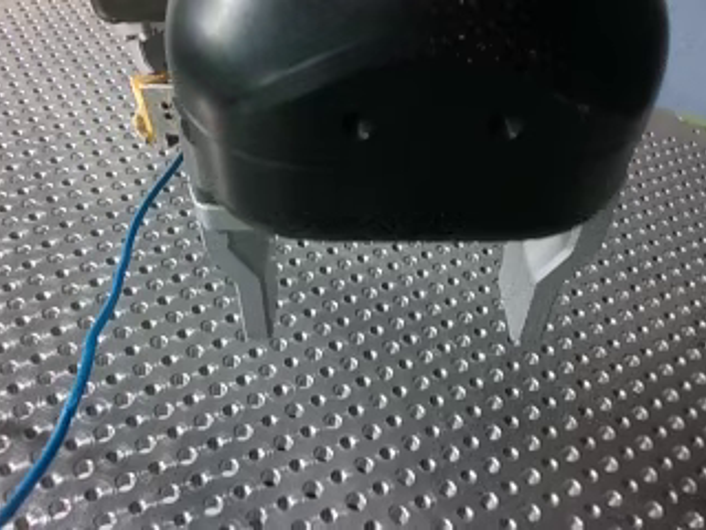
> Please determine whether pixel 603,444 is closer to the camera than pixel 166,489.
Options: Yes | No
No
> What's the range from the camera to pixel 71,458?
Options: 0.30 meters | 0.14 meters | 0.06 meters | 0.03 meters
0.30 meters
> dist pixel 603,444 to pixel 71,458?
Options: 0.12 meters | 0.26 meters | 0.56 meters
0.26 meters
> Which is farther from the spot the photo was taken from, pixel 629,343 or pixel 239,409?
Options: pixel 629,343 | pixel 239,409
pixel 629,343
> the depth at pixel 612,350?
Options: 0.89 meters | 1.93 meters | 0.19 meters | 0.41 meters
0.41 meters
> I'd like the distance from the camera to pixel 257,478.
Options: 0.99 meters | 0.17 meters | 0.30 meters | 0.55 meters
0.30 meters
